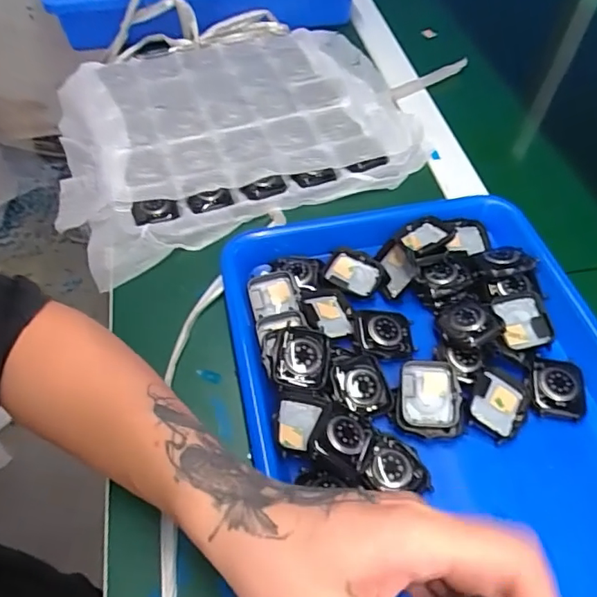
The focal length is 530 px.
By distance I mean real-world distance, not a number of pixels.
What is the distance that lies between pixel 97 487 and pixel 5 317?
888mm

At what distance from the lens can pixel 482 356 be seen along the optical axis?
1.193 feet

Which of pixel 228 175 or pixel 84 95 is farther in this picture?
pixel 84 95

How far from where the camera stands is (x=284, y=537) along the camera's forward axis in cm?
21.0

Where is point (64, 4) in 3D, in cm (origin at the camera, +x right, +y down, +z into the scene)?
(-26.9, -33.8, 60.4)

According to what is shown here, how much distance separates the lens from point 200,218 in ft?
1.477

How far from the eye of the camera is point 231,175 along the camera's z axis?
0.482m

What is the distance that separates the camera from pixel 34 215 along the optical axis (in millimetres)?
1516

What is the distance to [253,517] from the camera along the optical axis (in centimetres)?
22.1

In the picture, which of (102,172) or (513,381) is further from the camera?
(102,172)

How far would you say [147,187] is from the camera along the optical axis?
474 mm

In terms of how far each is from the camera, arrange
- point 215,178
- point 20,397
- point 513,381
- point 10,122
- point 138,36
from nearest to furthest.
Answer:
point 20,397 < point 513,381 < point 215,178 < point 138,36 < point 10,122

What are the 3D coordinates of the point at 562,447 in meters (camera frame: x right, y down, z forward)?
(0.169, 0.095, 0.338)

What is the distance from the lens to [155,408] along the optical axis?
10.86 inches

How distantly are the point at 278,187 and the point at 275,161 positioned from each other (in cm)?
3.1

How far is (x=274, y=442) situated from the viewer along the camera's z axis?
0.322m

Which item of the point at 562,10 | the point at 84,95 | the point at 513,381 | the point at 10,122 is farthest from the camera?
the point at 10,122

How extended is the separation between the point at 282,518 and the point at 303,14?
28.01 inches

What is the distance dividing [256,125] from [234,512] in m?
0.404

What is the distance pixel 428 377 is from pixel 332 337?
2.84 inches

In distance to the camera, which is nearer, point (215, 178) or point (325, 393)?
point (325, 393)

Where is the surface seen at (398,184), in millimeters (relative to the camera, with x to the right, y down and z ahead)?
(93, -106, 490)

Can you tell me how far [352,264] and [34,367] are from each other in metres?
0.236
